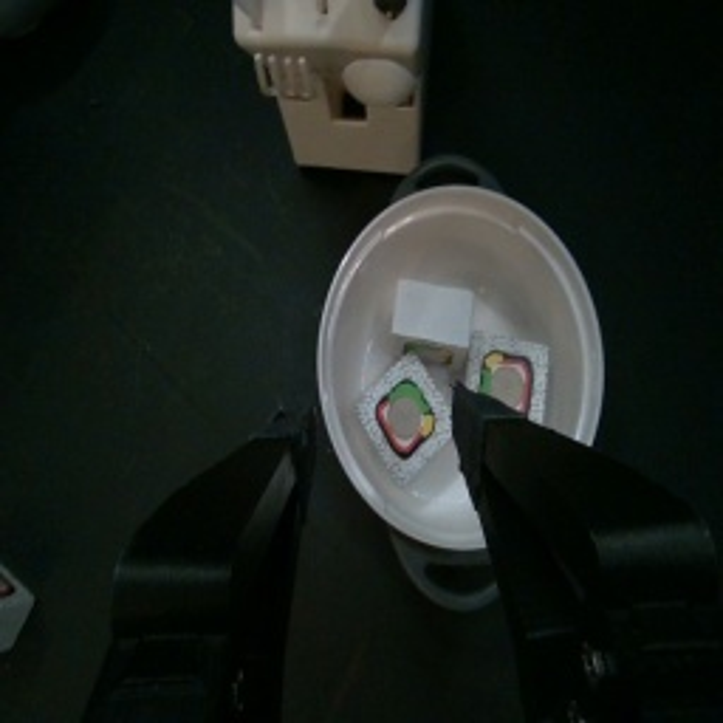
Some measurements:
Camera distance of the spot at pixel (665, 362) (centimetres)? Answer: 27 cm
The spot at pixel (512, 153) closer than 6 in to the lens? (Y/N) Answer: N
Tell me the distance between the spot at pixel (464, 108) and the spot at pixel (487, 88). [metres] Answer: 0.02 m
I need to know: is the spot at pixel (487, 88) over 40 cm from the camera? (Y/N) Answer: N
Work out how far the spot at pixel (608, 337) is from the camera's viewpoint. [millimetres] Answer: 279 mm
